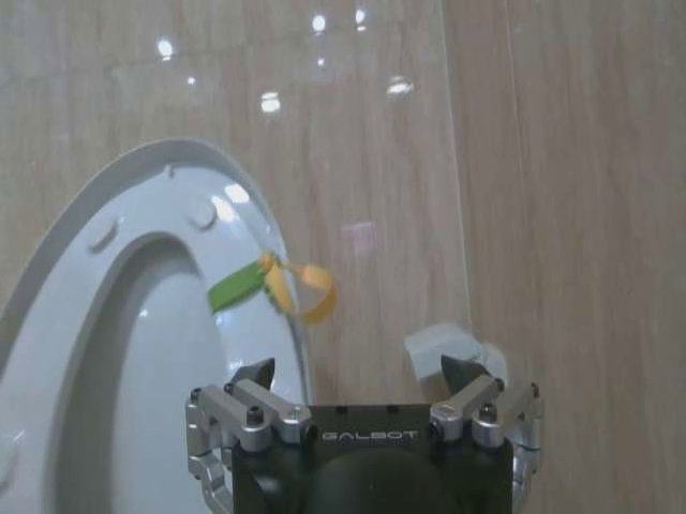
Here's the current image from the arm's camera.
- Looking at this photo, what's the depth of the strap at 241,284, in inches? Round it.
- Around 16 inches.
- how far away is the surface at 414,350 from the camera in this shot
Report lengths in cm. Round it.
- Around 60 centimetres.
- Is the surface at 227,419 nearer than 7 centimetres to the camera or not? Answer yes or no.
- No.
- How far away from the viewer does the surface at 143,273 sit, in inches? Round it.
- Around 18 inches.
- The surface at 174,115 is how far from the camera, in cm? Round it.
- Around 73 centimetres.
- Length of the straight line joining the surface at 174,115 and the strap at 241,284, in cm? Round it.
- Around 49 centimetres.
